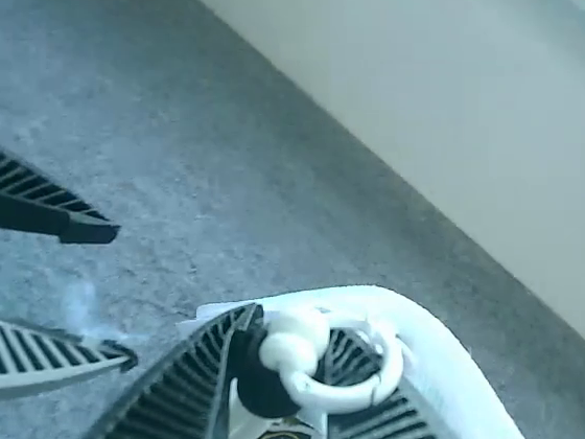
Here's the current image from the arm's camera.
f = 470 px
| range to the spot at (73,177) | 38 centimeters |
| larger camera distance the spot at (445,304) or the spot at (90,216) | the spot at (445,304) |
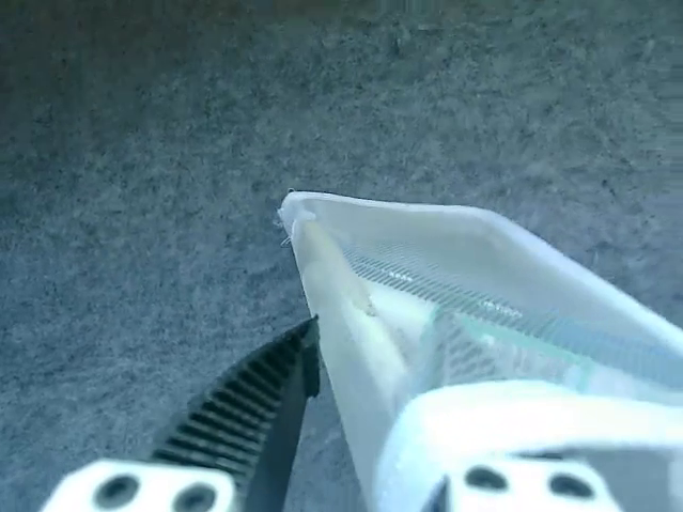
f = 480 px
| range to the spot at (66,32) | 31 centimeters |
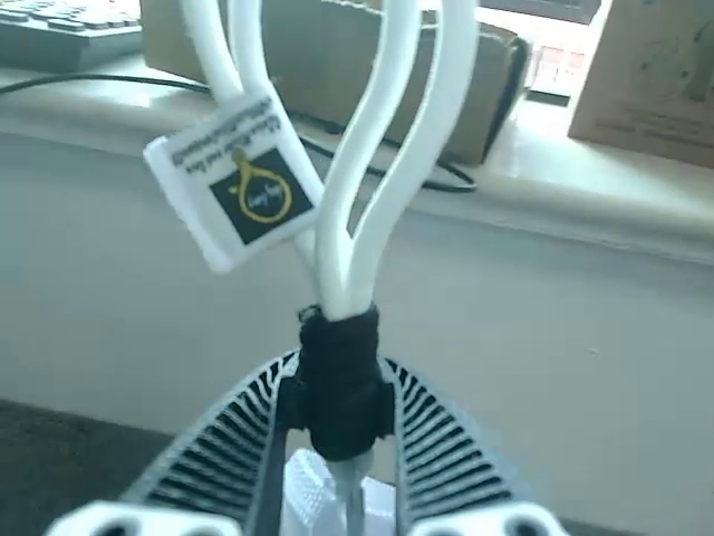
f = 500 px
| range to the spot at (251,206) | 10 centimeters |
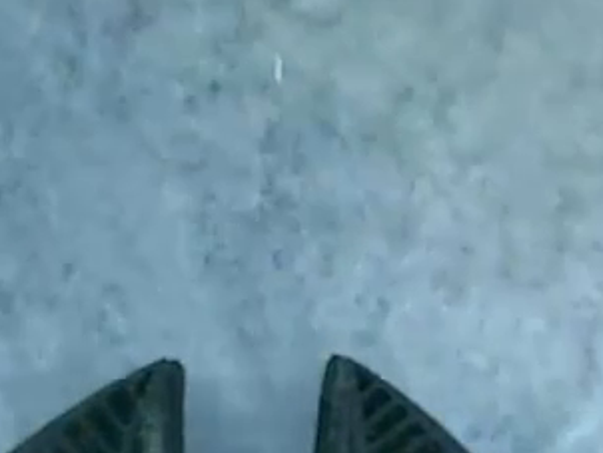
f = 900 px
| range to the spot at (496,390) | 16 centimeters |
